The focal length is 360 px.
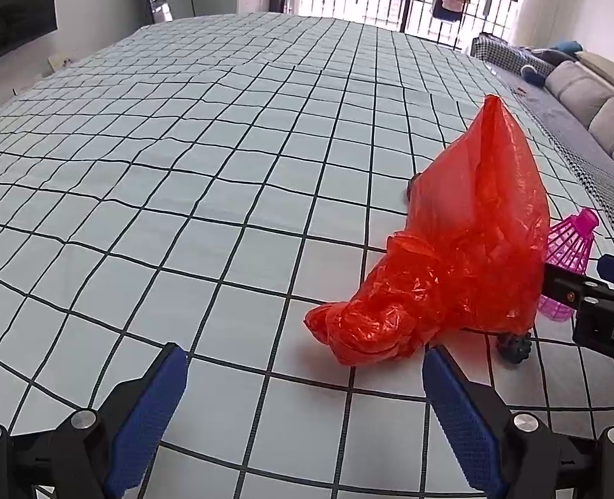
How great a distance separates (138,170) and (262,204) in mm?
114

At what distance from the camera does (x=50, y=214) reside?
218mm

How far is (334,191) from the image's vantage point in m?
0.264

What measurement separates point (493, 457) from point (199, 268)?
177 millimetres

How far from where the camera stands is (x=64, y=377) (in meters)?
0.140

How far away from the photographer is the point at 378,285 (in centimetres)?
14.6

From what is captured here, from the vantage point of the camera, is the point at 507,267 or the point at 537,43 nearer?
the point at 507,267

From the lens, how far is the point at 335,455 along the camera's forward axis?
0.135 meters

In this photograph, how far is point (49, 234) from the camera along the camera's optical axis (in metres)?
0.205

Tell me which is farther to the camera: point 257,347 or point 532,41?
point 532,41

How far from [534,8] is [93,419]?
13.523 feet

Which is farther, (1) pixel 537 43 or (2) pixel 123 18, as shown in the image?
(1) pixel 537 43

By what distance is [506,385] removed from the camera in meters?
0.163

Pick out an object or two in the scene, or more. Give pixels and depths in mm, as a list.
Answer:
- checked sheet (130, 191): 244 mm
- crumpled red plastic bag (463, 249): 151 mm

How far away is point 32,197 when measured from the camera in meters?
0.231

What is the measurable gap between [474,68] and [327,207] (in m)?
0.662

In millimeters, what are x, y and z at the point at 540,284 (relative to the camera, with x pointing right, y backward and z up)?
(106, -137, -15)

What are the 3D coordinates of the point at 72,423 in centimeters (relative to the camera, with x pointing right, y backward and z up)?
(-5.5, -6.3, -4.1)
